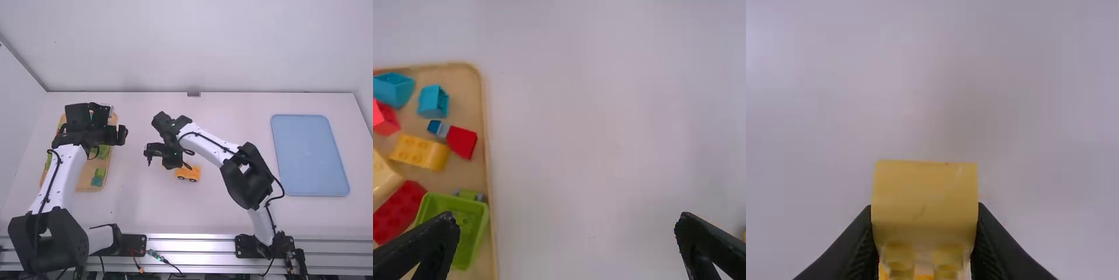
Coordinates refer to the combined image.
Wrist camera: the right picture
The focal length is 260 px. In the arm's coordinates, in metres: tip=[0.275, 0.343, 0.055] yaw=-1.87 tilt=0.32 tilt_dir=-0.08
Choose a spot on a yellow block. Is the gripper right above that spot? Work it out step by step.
Yellow block: at (924, 200)
Where the gripper would land: (925, 218)
Error right in the image ≈ 0.001 m
Error up in the image ≈ 0.013 m
Image right, in the arm's axes = (cos(yaw), sin(yaw)) = (cos(-1.87), sin(-1.87)) = (-0.295, -0.956)
Image up, in the arm's axes = (-sin(yaw), cos(yaw)) = (0.956, -0.295)
Move = error right × image right + error up × image up = 0.001 × (-0.295, -0.956) + 0.013 × (0.956, -0.295) = (0.012, -0.005) m
Goal = tip + move = (0.275, 0.343) + (0.012, -0.005) = (0.287, 0.338) m
Length of the move = √(0.012² + (-0.005)²) = 0.013 m
Lined up (within 0.02 m)? 0.013 < 0.02, so yes
